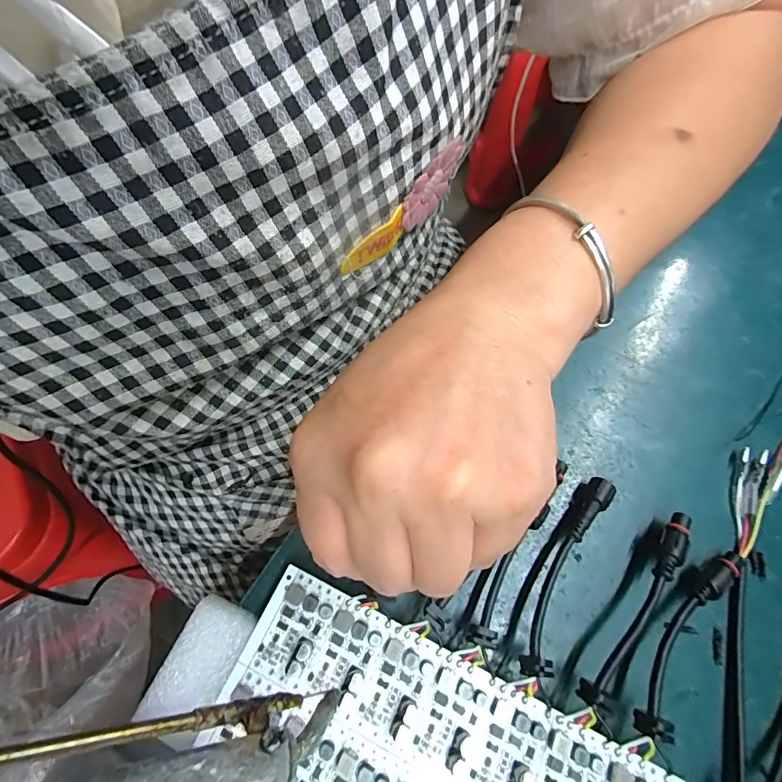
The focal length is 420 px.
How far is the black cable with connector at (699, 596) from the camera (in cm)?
18.1
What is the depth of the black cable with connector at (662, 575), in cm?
18.5
